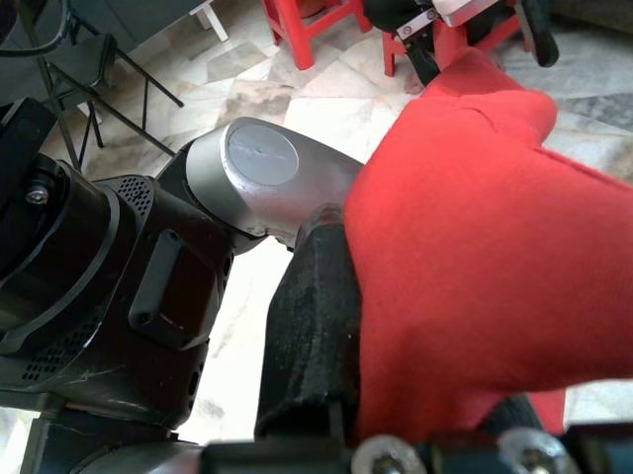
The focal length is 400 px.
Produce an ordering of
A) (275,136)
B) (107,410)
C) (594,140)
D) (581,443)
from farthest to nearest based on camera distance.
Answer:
1. (594,140)
2. (275,136)
3. (107,410)
4. (581,443)

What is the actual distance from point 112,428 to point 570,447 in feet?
0.60

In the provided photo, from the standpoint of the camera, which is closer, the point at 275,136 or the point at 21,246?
the point at 21,246

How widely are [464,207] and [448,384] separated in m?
0.03

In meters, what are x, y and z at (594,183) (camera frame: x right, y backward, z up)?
(0.050, -0.070, 0.009)

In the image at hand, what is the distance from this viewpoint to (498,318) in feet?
0.23

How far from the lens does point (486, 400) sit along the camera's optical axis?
0.246 feet

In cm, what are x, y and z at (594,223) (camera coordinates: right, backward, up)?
(4.7, -6.7, 0.1)

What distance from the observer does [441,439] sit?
0.07 m

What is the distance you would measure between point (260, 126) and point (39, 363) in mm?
198

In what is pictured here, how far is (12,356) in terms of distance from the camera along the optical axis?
0.15 meters

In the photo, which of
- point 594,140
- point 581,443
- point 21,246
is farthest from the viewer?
point 594,140

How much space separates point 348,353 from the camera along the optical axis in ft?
0.27

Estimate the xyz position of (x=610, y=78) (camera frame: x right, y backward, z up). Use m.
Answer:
(0.746, -0.999, 0.387)

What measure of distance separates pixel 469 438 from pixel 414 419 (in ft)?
0.05

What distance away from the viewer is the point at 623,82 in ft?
3.22

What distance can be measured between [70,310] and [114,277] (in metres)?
0.02

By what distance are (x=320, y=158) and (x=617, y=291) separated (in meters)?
0.24

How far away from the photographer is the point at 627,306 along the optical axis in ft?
0.21

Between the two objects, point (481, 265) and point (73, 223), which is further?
point (73, 223)

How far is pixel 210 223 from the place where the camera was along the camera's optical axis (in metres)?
0.24

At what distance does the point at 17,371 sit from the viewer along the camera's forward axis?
148 mm

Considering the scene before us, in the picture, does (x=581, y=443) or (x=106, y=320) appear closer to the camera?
(x=581, y=443)
